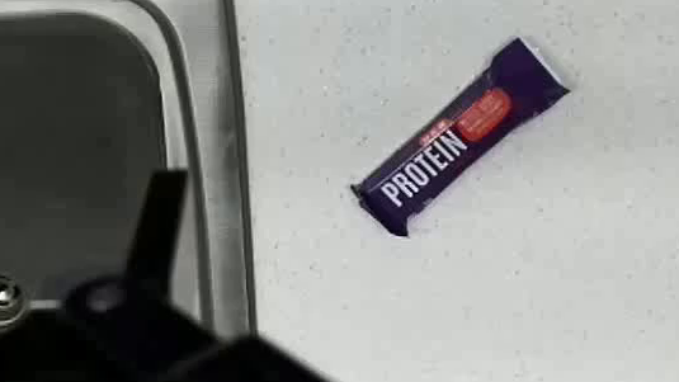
Estimate how far from the lens pixel (273, 60) is. In inches, please. Tell me briefly.
Answer: Roughly 21.7 in.
Pixel (430, 94) vs pixel (468, 373): is the first one nearer the camera?
Answer: yes
Find the depth of pixel (421, 144). In inches, please. Tell me briefly.
Answer: The depth is 22.5 in.
